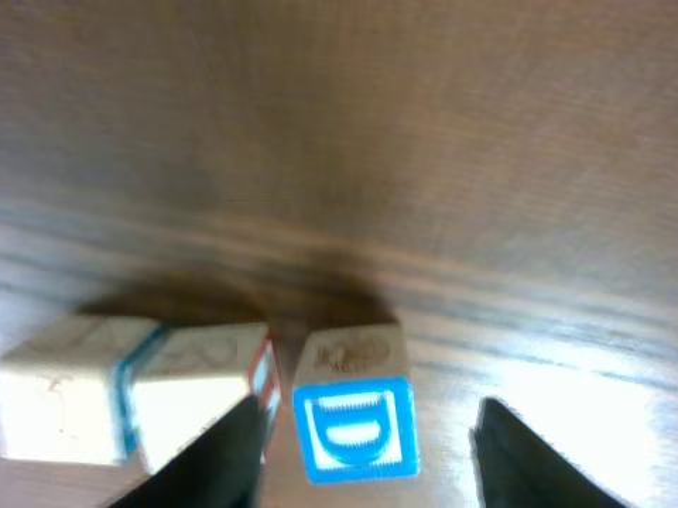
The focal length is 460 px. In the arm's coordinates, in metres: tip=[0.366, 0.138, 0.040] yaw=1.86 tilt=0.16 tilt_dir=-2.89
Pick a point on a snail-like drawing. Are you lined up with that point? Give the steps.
Snail-like drawing: pixel (355, 353)
Going straight down, the gripper lands at: (368, 375)
Error right in the image: about -0.003 m
Error up in the image: about 0.000 m
Image right, in the arm's axes = (cos(yaw), sin(yaw)) = (cos(1.86), sin(1.86)) = (-0.285, 0.958)
Image up, in the arm's axes = (-sin(yaw), cos(yaw)) = (-0.958, -0.285)
Move = error right * image right + error up * image up = -0.003 * (-0.285, 0.958) + 0.000 * (-0.958, -0.285) = (0.001, -0.003) m
Target = tip + move = (0.366, 0.138) + (0.001, -0.003) = (0.367, 0.135) m
Distance to move = sqrt(0.001^2 + (-0.003)^2) = 0.003 m
Lined up (within 0.02 m)? 0.003 < 0.02, so yes
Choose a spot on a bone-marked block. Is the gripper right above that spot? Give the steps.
Bone-marked block: pixel (352, 395)
Going straight down, the gripper lands at: (368, 375)
Error right in the image: about -0.003 m
Error up in the image: about -0.004 m
Image right, in the arm's axes = (cos(yaw), sin(yaw)) = (cos(1.86), sin(1.86)) = (-0.285, 0.958)
Image up, in the arm's axes = (-sin(yaw), cos(yaw)) = (-0.958, -0.285)
Move = error right * image right + error up * image up = -0.003 * (-0.285, 0.958) + (-0.004) * (-0.958, -0.285) = (0.005, -0.002) m
Target = tip + move = (0.366, 0.138) + (0.005, -0.002) = (0.371, 0.136) m
Distance to move = sqrt(0.005^2 + (-0.002)^2) = 0.005 m
Lined up (within 0.02 m)? 0.005 < 0.02, so yes
